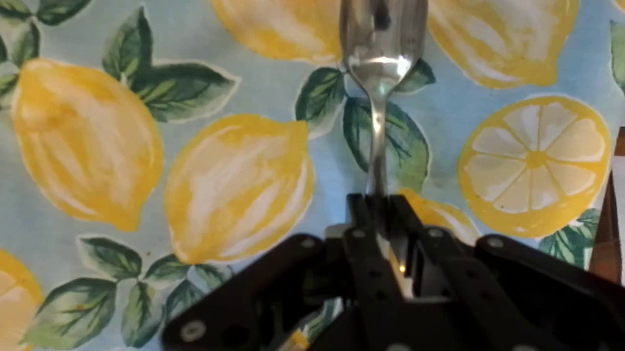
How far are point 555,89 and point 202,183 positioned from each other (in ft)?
0.606

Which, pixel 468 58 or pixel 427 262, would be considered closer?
pixel 427 262

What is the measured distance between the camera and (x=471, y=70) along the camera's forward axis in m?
0.178

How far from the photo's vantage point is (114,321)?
0.612 ft

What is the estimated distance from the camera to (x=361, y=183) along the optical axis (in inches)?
7.18

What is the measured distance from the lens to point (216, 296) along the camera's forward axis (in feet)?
0.310

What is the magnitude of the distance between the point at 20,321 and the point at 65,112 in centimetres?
11.1

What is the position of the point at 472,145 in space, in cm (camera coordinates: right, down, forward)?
(8.1, -1.6, 18.3)

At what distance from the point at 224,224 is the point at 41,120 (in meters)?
0.103

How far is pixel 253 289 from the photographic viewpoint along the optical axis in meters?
0.097

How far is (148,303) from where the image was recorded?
0.611ft

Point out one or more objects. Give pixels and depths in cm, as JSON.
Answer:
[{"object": "spoon", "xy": [378, 112], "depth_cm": 16.3}]

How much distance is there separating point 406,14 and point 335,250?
0.103 meters

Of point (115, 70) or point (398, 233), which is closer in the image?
point (398, 233)

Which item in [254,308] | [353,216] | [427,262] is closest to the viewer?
[254,308]

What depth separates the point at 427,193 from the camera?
18.5 centimetres

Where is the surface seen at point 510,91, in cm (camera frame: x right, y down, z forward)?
(9.9, -4.3, 18.0)

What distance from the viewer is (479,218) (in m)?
0.187
